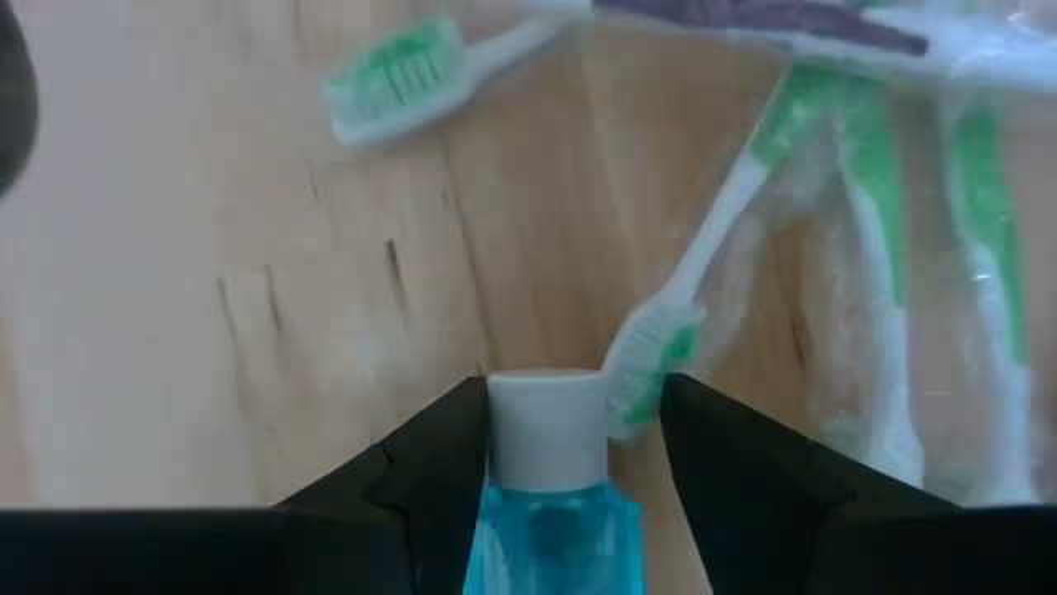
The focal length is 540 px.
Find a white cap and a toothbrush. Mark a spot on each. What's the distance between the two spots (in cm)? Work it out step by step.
White cap: at (549, 402), depth ≈ 9.4 cm
Toothbrush: at (420, 73), depth ≈ 11.3 cm
Offset in the image plane ≈ 7.1 cm
Depth offset = 11.3 − 9.4 = 1.9 cm
Distance = √(offset in the image plane² + depth offset²) = √(7.1² + 1.9²) = 7.3 cm
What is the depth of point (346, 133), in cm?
11.5
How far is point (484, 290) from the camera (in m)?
0.12
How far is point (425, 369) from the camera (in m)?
0.11
